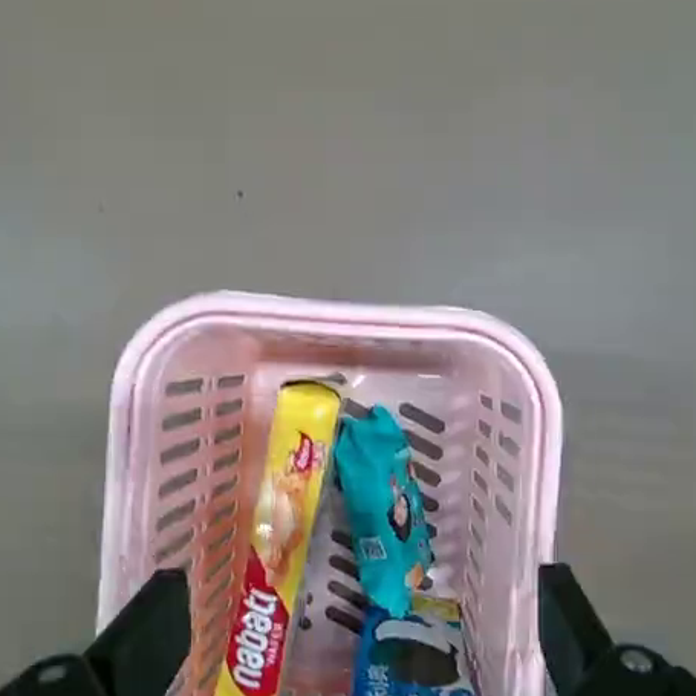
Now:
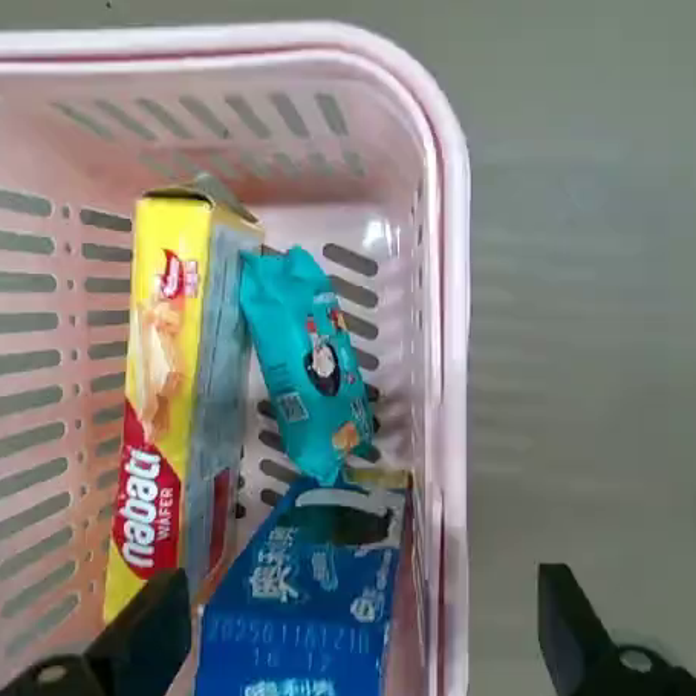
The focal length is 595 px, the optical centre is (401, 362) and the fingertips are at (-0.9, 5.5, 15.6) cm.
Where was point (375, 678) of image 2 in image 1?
out of view
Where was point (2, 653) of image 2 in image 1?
out of view
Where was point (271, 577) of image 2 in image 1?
out of view
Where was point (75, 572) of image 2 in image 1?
[184, 686]
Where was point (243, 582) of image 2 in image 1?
out of view
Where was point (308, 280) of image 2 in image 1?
[390, 438]
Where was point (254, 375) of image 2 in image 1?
[333, 509]
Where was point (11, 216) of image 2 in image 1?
[183, 399]
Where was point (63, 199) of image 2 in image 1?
[210, 374]
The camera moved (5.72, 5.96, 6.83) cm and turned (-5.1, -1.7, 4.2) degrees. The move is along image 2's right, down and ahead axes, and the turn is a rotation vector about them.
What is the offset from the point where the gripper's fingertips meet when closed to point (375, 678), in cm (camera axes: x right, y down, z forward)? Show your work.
Match in image 1: out of view, so can't triangulate
Estimated depth: about 17.7 cm
Right of the camera = (x - centre x) * depth / focal length = (375 - 401) * 17.7 / 595 = -0.8 cm
Down from the camera = (y - centre y) * depth / focal length = (678 - 362) * 17.7 / 595 = 9.4 cm
From the fingertips = (right, down, depth) - fingertips = (-0.8, 9.4, 17.7) - (-0.9, 5.5, 15.6) = (0.1, 3.9, 2.1) cm
If I closed now, would that point be between the fingertips? no
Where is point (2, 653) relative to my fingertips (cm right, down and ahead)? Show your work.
Match in image 1: out of view, so can't triangulate
Estimated depth: about 23.7 cm
Right of the camera: about -16.1 cm
Down from the camera: about 11.8 cm
From the fingertips = (right, down, depth) - fingertips = (-16.1, 11.8, 23.7) - (-0.9, 5.5, 15.6) = (-15.2, 6.3, 8.1) cm
If I closed now, would that point be between the fingertips? no
